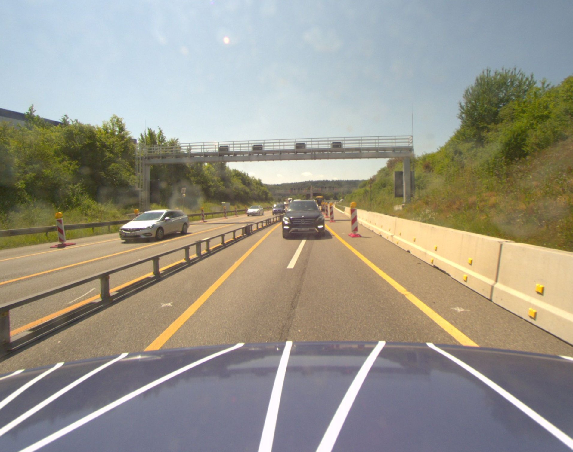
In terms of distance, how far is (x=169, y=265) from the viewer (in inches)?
321

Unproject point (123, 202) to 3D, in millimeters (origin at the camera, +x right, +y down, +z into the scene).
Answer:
(-16961, -2518, 28564)

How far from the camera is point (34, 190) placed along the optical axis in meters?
20.4

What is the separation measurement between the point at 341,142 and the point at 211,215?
2215 centimetres

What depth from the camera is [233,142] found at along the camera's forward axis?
2584 cm

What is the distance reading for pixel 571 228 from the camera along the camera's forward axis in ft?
25.6

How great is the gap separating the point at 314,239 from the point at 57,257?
1008cm

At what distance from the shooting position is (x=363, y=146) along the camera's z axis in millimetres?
25235

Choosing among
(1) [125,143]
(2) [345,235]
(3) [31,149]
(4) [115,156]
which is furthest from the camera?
(1) [125,143]

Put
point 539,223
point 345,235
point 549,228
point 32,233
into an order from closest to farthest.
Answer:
point 549,228
point 539,223
point 345,235
point 32,233

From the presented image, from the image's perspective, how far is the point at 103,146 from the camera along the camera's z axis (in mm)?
29812

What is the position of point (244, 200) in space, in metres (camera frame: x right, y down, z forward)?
(-11.21, -7.18, 73.83)

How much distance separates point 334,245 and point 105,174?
89.3ft

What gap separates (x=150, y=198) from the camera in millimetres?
28200

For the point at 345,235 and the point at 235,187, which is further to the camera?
the point at 235,187

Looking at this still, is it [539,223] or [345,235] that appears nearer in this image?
[539,223]

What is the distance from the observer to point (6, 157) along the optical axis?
19192mm

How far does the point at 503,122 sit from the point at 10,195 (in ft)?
128

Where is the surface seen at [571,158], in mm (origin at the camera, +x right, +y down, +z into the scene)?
(12579, -2985, 11765)

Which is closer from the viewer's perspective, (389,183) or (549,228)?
(549,228)

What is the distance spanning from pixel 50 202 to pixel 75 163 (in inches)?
219

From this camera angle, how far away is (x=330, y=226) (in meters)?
18.5

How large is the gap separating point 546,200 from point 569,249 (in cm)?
240
